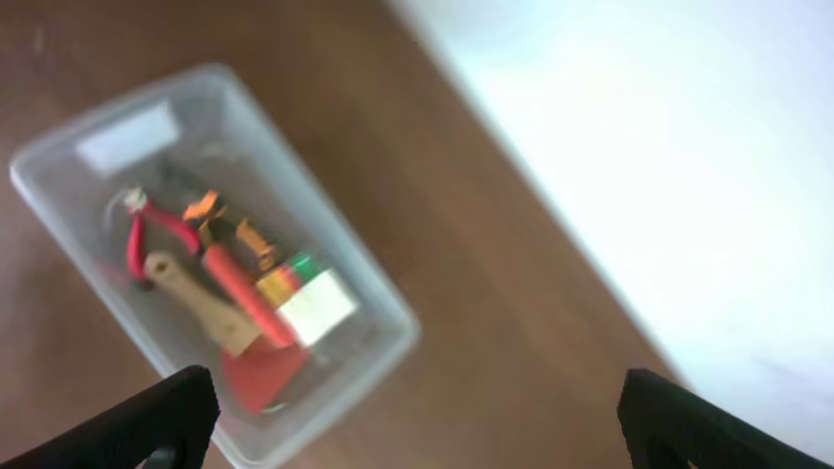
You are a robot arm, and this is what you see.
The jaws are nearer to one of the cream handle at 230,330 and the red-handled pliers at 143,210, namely the cream handle.
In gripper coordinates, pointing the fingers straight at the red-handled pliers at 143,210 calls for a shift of 11.0 inches left and 3.4 inches down.
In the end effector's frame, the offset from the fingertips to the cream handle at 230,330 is 7.3 inches left, 7.6 inches down and 10.7 inches forward.
